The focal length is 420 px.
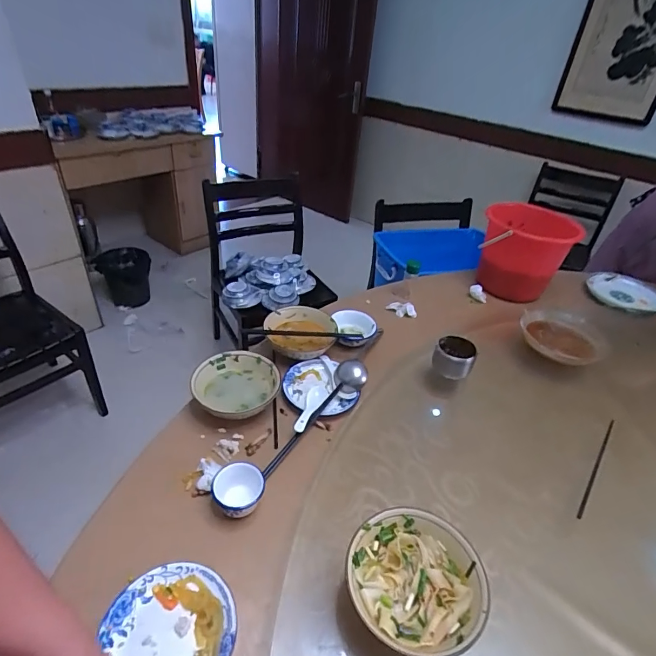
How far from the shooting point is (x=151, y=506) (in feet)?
2.073

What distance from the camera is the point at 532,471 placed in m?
0.747

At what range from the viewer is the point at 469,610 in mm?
479

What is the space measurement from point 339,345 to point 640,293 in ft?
3.226

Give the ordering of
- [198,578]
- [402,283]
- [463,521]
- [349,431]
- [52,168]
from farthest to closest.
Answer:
[52,168] → [402,283] → [349,431] → [463,521] → [198,578]

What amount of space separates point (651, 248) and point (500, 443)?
1007mm

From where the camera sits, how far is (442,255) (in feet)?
5.272

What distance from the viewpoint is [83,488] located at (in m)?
1.609

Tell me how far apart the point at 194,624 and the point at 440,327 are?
78.9 centimetres

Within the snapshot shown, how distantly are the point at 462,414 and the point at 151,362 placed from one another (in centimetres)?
167.6

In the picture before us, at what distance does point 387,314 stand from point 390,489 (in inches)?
20.33

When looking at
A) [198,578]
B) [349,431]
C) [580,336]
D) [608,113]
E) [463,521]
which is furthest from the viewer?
[608,113]

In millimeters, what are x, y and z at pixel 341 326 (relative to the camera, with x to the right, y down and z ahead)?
(32, -5, 1006)

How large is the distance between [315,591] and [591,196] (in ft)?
8.349

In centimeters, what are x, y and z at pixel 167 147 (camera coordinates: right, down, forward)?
(-84.7, -95.5, 221.3)

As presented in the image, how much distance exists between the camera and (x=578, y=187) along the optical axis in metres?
2.316

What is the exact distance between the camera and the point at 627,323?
1.179 meters

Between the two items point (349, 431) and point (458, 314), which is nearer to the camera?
point (349, 431)

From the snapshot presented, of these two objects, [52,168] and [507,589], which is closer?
[507,589]

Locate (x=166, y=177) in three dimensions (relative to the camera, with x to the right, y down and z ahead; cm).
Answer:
(-88.2, -82.0, 228.2)

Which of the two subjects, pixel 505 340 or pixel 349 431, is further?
pixel 505 340

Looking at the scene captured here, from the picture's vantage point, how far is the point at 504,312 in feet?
3.795

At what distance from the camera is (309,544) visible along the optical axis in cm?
60.3
